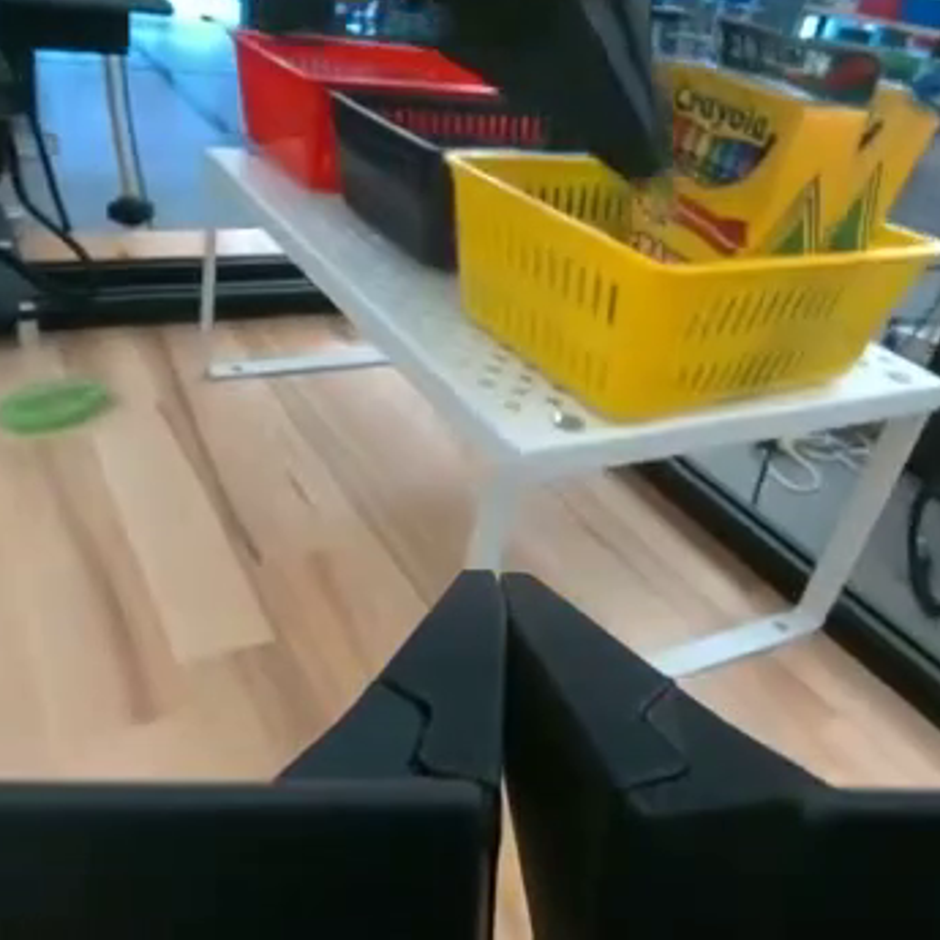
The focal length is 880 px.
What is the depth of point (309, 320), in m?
0.646
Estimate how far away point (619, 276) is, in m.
0.254
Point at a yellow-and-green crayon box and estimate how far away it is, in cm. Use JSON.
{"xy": [903, 123], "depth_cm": 28.7}
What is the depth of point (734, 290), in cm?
26.5
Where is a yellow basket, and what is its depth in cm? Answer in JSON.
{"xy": [660, 339], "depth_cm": 26.4}
